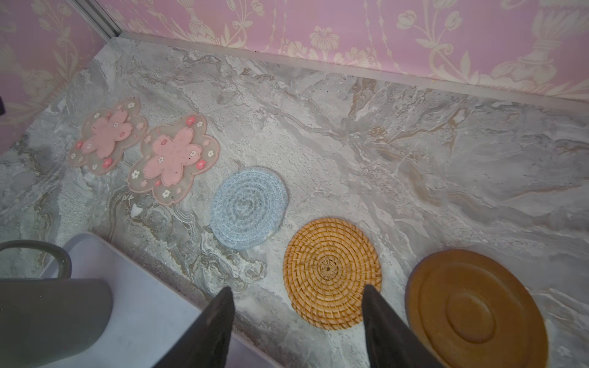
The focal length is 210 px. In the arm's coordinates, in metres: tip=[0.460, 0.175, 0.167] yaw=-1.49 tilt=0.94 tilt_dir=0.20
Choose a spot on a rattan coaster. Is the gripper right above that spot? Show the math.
Rattan coaster: at (331, 274)
Going straight down, the gripper lands at: (316, 292)
Offset right in the image ≈ 0.017 m
Offset up in the image ≈ 0.017 m
Image right, in the arm's axes = (cos(yaw), sin(yaw)) = (cos(-1.49), sin(-1.49)) = (0.081, -0.997)
Image up, in the arm's axes = (-sin(yaw), cos(yaw)) = (0.997, 0.081)
Move = offset right × image right + offset up × image up = 0.017 × (0.081, -0.997) + 0.017 × (0.997, 0.081) = (0.018, -0.016) m
Target = tip + move = (0.460, 0.175) + (0.018, -0.016) = (0.478, 0.159) m
Distance to move = √(0.018² + (-0.016)²) = 0.024 m
Lined up (within 0.02 m)? 0.024 ≥ 0.02, so no
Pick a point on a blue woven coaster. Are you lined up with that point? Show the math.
Blue woven coaster: at (248, 207)
Going straight down, the gripper lands at: (316, 292)
Offset right in the image ≈ -0.084 m
Offset up in the image ≈ 0.095 m
Image right, in the arm's axes = (cos(yaw), sin(yaw)) = (cos(-1.49), sin(-1.49)) = (0.081, -0.997)
Image up, in the arm's axes = (-sin(yaw), cos(yaw)) = (0.997, 0.081)
Move = offset right × image right + offset up × image up = -0.084 × (0.081, -0.997) + 0.095 × (0.997, 0.081) = (0.088, 0.091) m
Target = tip + move = (0.460, 0.175) + (0.088, 0.091) = (0.548, 0.266) m
Distance to move = √(0.088² + 0.091²) = 0.127 m
Lined up (within 0.02 m)? 0.127 ≥ 0.02, so no
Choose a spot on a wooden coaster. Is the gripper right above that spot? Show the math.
Wooden coaster: at (475, 309)
Going straight down, the gripper lands at: (316, 292)
Offset right in the image ≈ 0.150 m
Offset up in the image ≈ -0.015 m
Image right, in the arm's axes = (cos(yaw), sin(yaw)) = (cos(-1.49), sin(-1.49)) = (0.081, -0.997)
Image up, in the arm's axes = (-sin(yaw), cos(yaw)) = (0.997, 0.081)
Move = offset right × image right + offset up × image up = 0.150 × (0.081, -0.997) + (-0.015) × (0.997, 0.081) = (-0.003, -0.151) m
Target = tip + move = (0.460, 0.175) + (-0.003, -0.151) = (0.457, 0.024) m
Distance to move = √((-0.003)² + (-0.151)²) = 0.151 m
Lined up (within 0.02 m)? 0.151 ≥ 0.02, so no
